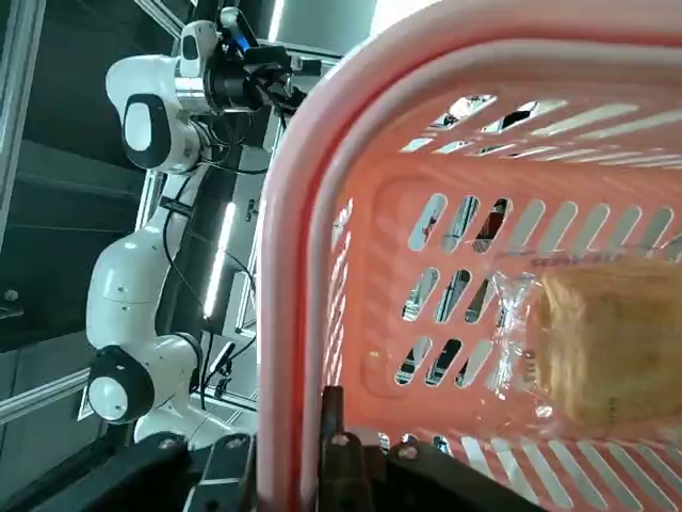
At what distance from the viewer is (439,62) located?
77 mm

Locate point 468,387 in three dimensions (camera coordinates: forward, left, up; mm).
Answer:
(250, -77, -79)

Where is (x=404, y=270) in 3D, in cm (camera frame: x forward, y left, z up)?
(23.9, -3.6, -0.7)

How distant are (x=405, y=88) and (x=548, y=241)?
7.57 inches

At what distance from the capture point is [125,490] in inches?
3.47

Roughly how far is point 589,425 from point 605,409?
0.53 inches

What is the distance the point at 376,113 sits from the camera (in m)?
0.079

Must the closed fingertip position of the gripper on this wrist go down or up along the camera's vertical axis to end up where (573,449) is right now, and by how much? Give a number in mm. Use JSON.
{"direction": "down", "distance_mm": 54}

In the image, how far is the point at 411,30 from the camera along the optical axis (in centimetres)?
7.4

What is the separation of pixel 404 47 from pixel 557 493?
22.5cm

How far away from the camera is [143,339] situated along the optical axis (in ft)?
2.278

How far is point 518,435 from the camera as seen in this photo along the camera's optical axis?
0.783 feet

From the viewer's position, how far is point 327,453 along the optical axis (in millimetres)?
103

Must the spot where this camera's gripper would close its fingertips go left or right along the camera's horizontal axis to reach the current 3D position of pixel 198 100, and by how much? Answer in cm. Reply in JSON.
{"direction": "left", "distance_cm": 20.9}

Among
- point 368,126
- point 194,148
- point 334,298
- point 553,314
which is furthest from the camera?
point 194,148

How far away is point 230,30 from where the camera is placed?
0.611 metres

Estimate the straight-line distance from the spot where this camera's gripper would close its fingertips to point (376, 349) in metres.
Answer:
0.096

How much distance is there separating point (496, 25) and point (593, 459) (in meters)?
0.243

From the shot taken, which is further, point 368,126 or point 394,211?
point 394,211

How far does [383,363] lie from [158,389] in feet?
1.791

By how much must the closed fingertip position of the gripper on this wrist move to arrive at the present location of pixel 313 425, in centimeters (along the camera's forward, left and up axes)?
(-6.1, -0.2, 1.6)

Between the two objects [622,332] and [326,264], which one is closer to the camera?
[326,264]

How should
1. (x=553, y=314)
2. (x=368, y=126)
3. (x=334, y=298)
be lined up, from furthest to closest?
1. (x=553, y=314)
2. (x=334, y=298)
3. (x=368, y=126)

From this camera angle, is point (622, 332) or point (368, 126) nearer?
point (368, 126)

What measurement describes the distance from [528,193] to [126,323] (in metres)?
0.660

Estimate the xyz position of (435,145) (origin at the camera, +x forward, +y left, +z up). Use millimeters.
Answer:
(200, -45, 54)

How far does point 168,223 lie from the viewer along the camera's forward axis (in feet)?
2.404
